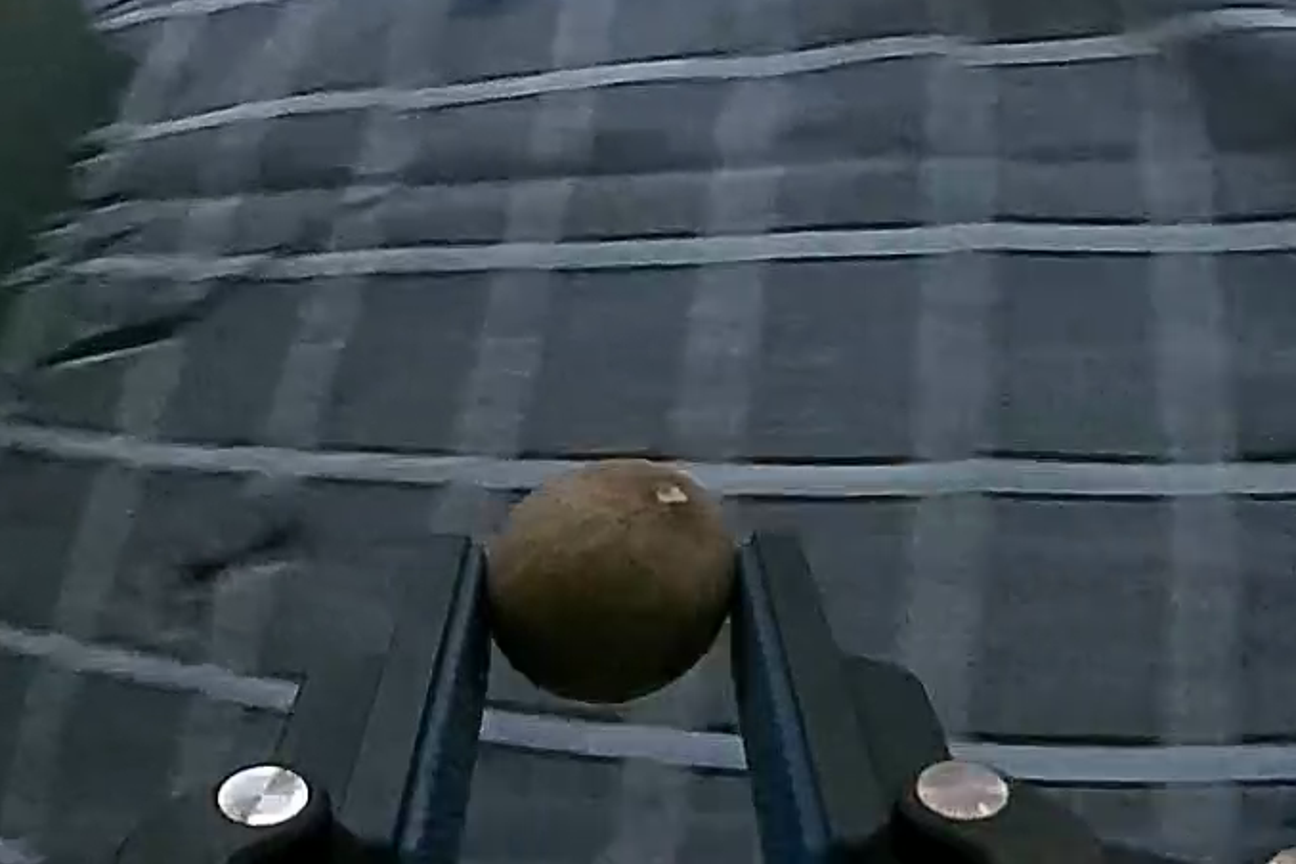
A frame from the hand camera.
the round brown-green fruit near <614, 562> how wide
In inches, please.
0.9

